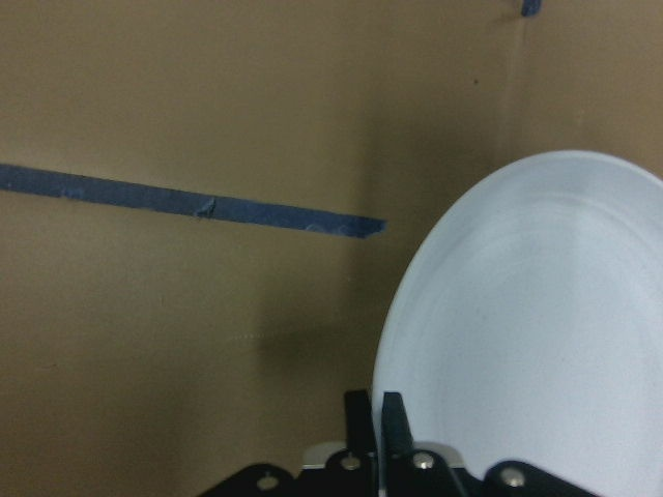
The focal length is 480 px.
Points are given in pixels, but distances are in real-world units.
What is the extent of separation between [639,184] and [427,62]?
0.107 m

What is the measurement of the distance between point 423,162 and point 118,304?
0.478ft

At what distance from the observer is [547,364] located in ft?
0.733

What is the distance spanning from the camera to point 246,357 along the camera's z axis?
20.8 centimetres

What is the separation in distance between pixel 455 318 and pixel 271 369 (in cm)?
8.4

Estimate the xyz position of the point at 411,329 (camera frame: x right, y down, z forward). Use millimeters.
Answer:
(30, 32, 188)

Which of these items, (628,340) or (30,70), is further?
(628,340)

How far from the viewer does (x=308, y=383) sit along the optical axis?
215 millimetres

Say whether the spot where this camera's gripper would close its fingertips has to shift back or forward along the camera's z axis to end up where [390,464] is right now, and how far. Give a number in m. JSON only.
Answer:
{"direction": "back", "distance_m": 0.043}

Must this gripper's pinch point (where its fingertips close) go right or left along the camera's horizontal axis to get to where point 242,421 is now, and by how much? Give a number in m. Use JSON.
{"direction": "left", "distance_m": 0.053}

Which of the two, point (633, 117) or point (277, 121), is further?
point (633, 117)

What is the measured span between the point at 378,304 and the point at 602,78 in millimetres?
166

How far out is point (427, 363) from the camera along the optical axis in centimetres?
18.8

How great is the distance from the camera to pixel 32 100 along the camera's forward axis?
180 millimetres

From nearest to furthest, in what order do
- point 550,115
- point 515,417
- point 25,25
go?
1. point 25,25
2. point 515,417
3. point 550,115

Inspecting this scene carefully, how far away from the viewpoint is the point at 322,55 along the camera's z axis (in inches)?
8.17

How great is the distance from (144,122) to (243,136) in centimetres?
3.9

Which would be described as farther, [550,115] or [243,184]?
[550,115]

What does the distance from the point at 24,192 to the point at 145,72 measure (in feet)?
0.213

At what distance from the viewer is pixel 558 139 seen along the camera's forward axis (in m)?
0.242

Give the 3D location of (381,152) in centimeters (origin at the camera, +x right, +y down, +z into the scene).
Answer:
(2.1, -4.3, 21.7)

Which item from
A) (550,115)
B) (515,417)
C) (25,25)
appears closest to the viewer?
(25,25)

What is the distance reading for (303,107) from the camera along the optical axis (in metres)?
0.207

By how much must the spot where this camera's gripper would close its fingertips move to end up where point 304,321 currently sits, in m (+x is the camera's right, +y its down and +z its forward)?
(-0.026, -0.026, 0.052)

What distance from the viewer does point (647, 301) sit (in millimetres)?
228

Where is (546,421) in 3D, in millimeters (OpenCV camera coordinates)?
(97, 81, 222)

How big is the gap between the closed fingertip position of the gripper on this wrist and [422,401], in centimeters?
3.0
